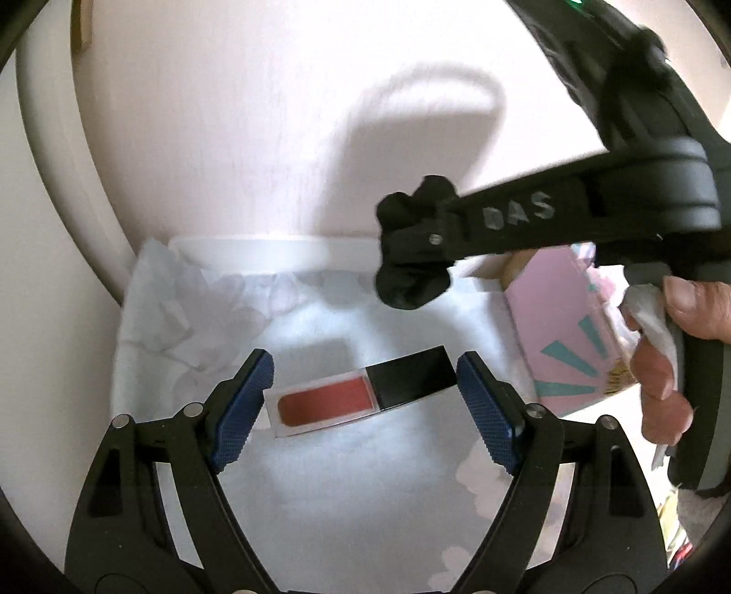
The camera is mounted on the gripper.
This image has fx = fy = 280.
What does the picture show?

A black two-fingered gripper reaches around a red lip-gloss tube with a black cap on a pale floral surface, while a hand holds a black device marked DAS near a pink and teal box.

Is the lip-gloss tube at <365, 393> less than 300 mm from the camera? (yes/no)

Yes

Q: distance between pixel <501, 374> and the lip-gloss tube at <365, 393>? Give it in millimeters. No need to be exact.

216

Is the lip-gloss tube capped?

Yes, its black cap is on.

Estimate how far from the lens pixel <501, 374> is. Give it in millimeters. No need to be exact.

263

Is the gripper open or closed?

The gripper at the bottom is open, with its two fingertips apart on either side of a small tube.

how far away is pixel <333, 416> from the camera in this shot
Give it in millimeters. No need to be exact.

99

